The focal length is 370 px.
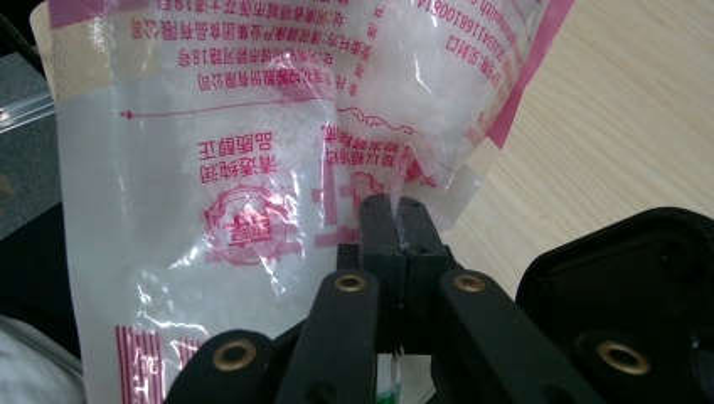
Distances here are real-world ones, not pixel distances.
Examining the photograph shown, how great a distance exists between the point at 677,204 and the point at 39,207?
122.9 cm

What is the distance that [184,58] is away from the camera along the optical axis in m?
0.133

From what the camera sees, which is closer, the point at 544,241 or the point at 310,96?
the point at 310,96

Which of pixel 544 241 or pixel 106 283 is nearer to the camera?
pixel 106 283

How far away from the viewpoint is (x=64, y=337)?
278 millimetres

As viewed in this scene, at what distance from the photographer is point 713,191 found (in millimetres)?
248

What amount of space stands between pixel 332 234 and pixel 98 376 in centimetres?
8.4

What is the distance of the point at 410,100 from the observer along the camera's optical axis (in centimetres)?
14.4

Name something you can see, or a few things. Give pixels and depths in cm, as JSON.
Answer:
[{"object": "bag", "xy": [251, 169], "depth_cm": 13.2}]

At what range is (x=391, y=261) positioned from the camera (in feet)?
0.272

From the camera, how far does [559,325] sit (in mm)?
93

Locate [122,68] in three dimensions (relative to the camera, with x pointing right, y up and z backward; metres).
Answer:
(-0.082, 0.047, -0.127)

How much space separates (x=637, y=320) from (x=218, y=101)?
0.464 ft

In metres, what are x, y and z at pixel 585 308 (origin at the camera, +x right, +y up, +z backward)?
(0.054, -0.026, -0.087)

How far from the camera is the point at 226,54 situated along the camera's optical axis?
0.447 ft

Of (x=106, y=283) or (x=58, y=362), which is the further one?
(x=58, y=362)

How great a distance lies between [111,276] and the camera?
0.112m

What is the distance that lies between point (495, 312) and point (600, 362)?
0.053ft
